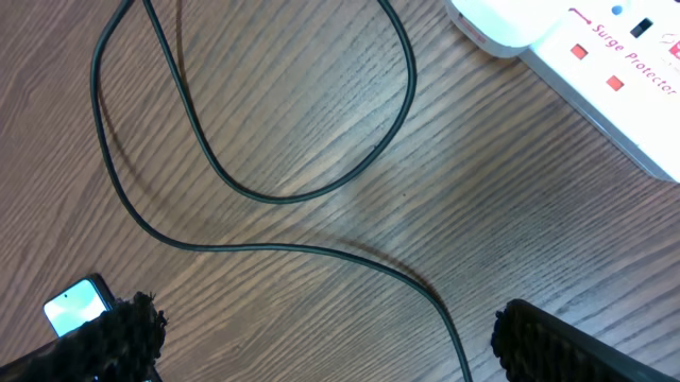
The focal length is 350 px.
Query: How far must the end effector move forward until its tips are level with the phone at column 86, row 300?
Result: 16 centimeters more.
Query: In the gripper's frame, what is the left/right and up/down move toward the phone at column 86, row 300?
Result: The gripper should go 22 centimeters left and 14 centimeters down.
